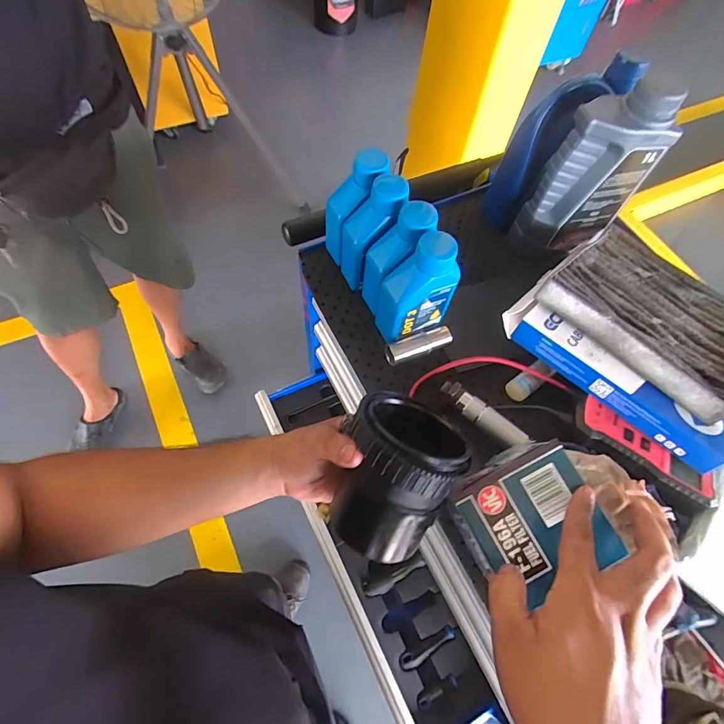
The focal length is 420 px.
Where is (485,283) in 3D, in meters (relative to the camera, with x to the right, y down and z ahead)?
(0.167, -0.106, 0.566)

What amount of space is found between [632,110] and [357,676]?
136.1cm

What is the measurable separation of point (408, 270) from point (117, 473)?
0.329 meters

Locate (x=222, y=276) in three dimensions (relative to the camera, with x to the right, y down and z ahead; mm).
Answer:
(-565, -344, 1696)

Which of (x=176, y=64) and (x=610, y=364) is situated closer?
(x=610, y=364)

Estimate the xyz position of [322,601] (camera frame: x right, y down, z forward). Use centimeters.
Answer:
(-11.5, 70.3, 122.8)

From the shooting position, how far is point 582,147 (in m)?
0.469

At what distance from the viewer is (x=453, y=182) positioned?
0.740 meters

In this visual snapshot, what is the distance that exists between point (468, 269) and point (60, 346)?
3.776 ft

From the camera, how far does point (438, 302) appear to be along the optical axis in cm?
47.2

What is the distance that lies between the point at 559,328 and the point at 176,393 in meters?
1.386

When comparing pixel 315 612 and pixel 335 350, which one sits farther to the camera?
pixel 315 612

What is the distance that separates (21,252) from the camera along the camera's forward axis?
81.7 cm

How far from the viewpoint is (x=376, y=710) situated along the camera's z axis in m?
1.110

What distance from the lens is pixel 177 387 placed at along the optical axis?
151.9cm

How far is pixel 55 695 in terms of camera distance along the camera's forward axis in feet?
0.649

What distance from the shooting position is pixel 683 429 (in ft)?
1.377

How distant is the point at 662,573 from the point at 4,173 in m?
1.014

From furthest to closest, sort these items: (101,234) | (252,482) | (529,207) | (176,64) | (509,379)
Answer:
(176,64), (101,234), (529,207), (509,379), (252,482)

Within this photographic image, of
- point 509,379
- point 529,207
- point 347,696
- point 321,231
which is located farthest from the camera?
point 347,696

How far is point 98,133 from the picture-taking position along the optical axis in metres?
0.733

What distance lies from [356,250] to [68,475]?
1.167 feet

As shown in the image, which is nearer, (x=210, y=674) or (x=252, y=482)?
(x=210, y=674)
